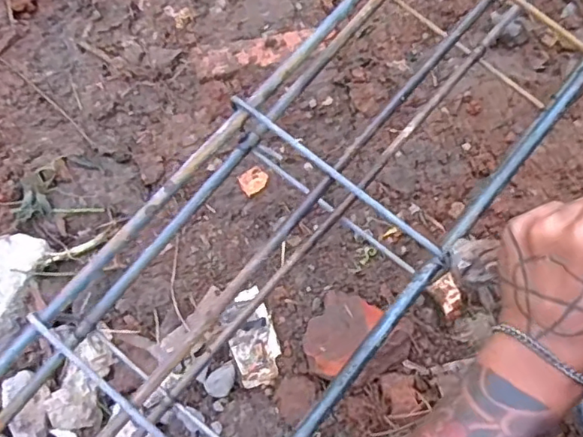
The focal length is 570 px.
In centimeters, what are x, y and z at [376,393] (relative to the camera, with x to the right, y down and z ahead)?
(8.7, 18.0, 58.6)

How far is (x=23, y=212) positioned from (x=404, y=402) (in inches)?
18.45

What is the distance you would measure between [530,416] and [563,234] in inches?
3.54

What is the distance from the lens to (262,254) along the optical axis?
0.379 metres

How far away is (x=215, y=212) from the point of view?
660 millimetres

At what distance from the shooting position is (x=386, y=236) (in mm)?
648

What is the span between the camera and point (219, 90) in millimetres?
685

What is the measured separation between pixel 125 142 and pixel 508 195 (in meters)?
0.448

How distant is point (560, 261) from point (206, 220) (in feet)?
1.452

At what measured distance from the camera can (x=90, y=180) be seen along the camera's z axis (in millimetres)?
653

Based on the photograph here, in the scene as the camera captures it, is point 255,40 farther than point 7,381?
Yes

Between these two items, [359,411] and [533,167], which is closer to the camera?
[359,411]

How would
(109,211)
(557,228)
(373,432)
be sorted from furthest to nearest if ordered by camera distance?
(109,211) > (373,432) > (557,228)

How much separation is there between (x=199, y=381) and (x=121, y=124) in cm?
32.4

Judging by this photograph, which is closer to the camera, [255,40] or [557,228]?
[557,228]

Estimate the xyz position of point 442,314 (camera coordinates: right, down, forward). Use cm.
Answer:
(16.2, 10.3, 61.3)

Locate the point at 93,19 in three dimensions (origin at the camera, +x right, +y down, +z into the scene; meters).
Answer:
(-0.258, -0.259, 0.743)

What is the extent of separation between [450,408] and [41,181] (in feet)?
1.736

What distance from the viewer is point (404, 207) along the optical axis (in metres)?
0.665

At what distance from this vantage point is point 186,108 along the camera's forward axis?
0.692 m

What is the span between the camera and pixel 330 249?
637mm

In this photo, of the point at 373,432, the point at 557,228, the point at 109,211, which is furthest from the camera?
the point at 109,211

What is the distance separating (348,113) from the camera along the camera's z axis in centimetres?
68.1
